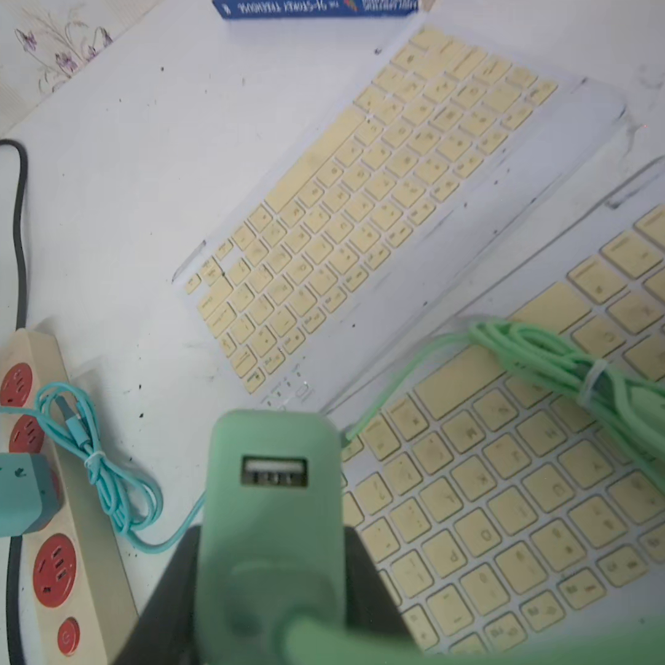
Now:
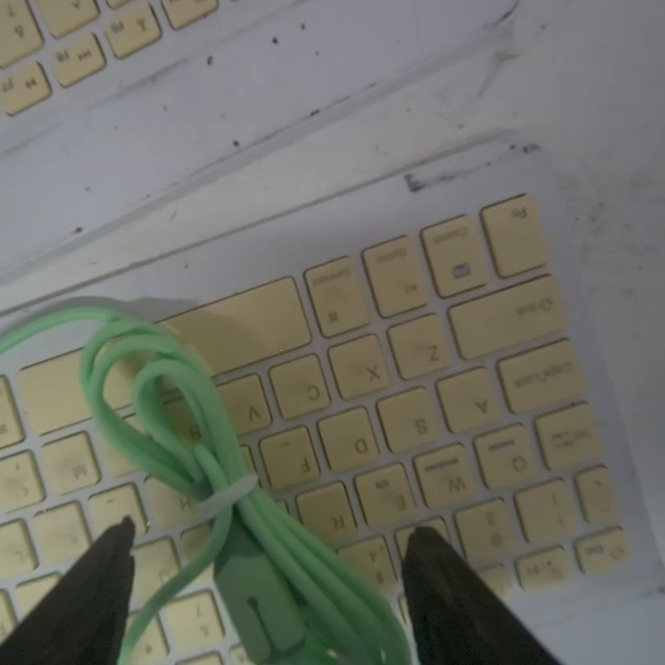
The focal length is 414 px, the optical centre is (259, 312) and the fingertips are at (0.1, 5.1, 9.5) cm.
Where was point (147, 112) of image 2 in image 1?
[441, 239]
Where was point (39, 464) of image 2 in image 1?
[443, 436]
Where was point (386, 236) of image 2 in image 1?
[611, 237]
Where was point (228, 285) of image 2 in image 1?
[520, 300]
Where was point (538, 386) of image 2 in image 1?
out of view
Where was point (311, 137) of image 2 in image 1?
[535, 214]
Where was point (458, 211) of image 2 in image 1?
[652, 205]
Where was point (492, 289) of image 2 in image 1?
out of view
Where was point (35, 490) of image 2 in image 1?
[447, 453]
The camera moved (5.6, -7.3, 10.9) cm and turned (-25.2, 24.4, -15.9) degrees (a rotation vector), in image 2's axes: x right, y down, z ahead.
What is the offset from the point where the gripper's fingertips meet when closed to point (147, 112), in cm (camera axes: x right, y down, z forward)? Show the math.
In image 1: (441, 239)
Lens distortion: small
With the camera's turn undone = (441, 239) rotated by (25.2, -24.4, 15.9) degrees = (307, 77)
Disparity in x = 307 - 147 = 160 px
Pixels from centre = 307 - 259 = 48 px
Depth = (focal length · move right - pixels from centre · move ahead) / disparity = (414 · 5.6 - 48 · 10.9) / 160 = (2318.4 - 523.2) / 160 = 1795.2 / 160 = 11.2 cm
Right of the camera ≈ -3.1 cm
Down from the camera ≈ -5.1 cm
Offset = (right, down, depth) - fingertips = (-3.1, -5.1, 11.2) - (0.1, 5.1, 9.5) = (-3.2, -10.2, 1.7) cm
If I closed now, would that point be between the fingertips? no
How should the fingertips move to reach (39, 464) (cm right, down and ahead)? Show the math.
In image 1: (443, 436)
Lens distortion: small
With the camera's turn undone = (443, 436) rotated by (25.2, -24.4, 15.9) degrees = (240, 264)
Disparity in x = 240 - 39 = 201 px
Pixels from centre = 240 - 259 = -19 px
Depth = (focal length · move right - pixels from centre · move ahead) / disparity = (414 · 5.6 - (-19) · 10.9) / 201 = (2318.4 - (-207.1)) / 201 = 2525.5 / 201 = 12.6 cm
Right of the camera ≈ -6.7 cm
Down from the camera ≈ 4.3 cm
Offset = (right, down, depth) - fingertips = (-6.7, 4.3, 12.6) - (0.1, 5.1, 9.5) = (-6.8, -0.8, 3.1) cm
If I closed now, would that point be between the fingertips? no
